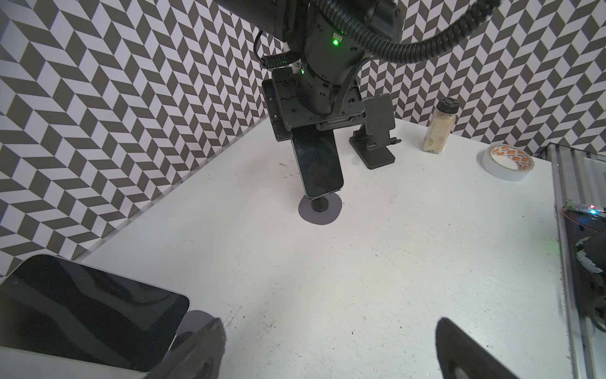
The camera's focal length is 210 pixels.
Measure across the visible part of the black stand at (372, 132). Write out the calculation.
Actual size ~ 11.3 cm
Opposite edges: (349, 138), (394, 128)
Apparent size = sqrt((394 - 349)**2 + (138 - 128)**2) = 46 px
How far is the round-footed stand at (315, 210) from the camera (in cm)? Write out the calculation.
Actual size ~ 8.4 cm
Opposite edges: (299, 212), (342, 207)
Apparent size = sqrt((342 - 299)**2 + (212 - 207)**2) = 43 px
Distance = focal length * actual size / apparent size = 210 * 8.4 / 43 = 41.0 cm
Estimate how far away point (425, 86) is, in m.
0.58
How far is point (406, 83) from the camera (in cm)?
59.9
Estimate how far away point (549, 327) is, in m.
0.29
